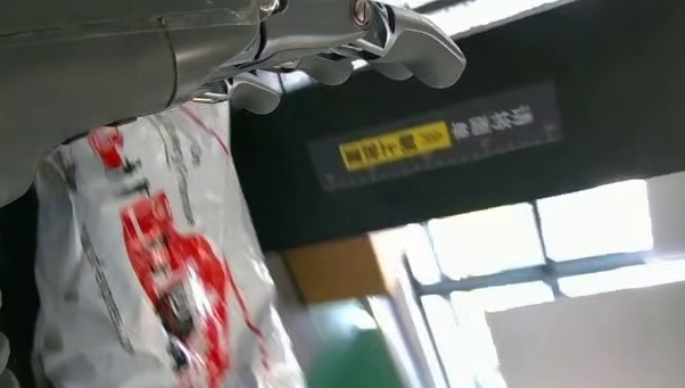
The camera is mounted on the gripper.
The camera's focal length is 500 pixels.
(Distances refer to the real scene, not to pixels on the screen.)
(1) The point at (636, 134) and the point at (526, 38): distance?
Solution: ~11.6 cm
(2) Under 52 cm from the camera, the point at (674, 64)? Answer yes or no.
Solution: yes
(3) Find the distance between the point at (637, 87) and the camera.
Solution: ~37.7 cm
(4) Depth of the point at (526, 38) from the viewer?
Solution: ~38.0 cm
